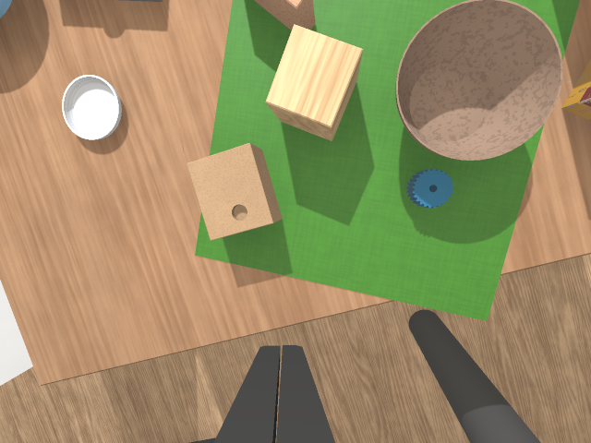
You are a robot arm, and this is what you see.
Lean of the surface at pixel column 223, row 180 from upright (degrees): 90
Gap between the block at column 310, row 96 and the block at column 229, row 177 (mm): 29
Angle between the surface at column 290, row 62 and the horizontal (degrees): 0
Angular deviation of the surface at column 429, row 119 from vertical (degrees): 90
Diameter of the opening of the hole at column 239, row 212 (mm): 13
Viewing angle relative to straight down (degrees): 10
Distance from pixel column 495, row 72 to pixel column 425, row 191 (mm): 100
